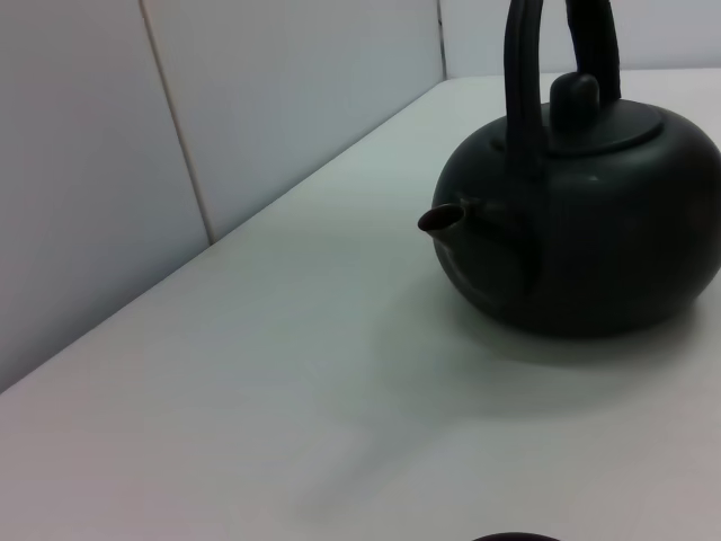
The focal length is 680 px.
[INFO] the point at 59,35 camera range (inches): 14.3
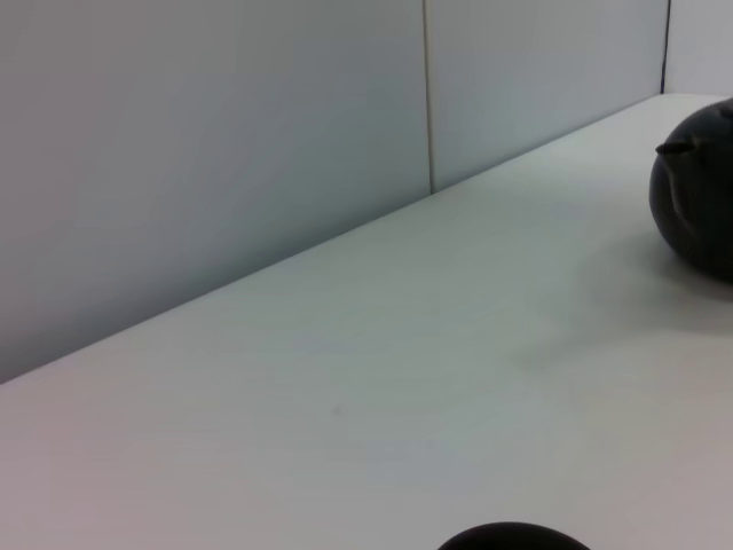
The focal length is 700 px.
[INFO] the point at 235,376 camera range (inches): 13.4
